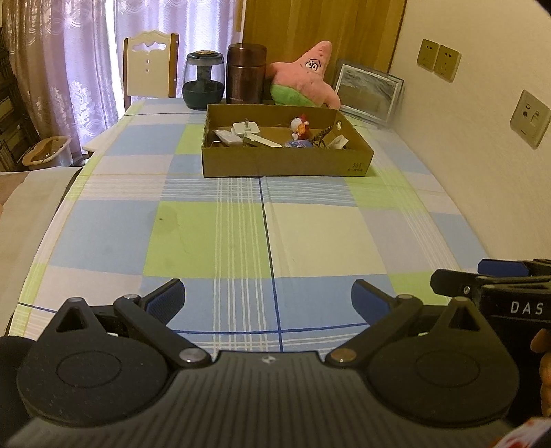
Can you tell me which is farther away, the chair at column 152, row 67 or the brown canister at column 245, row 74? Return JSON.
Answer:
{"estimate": "chair"}
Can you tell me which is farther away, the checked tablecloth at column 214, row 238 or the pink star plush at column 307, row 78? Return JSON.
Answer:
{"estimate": "pink star plush"}
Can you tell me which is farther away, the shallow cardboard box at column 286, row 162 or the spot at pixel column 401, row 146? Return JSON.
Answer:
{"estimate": "spot at pixel column 401, row 146"}
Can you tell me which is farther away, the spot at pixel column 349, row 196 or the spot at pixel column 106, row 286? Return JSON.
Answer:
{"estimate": "spot at pixel column 349, row 196"}
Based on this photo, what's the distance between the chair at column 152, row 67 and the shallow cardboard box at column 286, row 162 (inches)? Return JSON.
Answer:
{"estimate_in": 45.6}
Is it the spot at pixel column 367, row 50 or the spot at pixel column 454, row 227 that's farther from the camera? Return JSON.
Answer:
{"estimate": "spot at pixel column 367, row 50"}
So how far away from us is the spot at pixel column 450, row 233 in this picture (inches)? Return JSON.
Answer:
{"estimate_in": 16.8}
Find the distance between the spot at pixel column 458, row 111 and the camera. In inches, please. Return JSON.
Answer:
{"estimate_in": 18.1}
